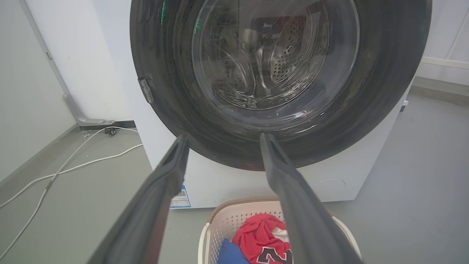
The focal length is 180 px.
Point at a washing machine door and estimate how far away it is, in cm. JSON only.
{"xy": [384, 73], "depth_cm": 30.6}
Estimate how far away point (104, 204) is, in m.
0.65
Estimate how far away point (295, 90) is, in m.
0.41
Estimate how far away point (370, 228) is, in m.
0.51
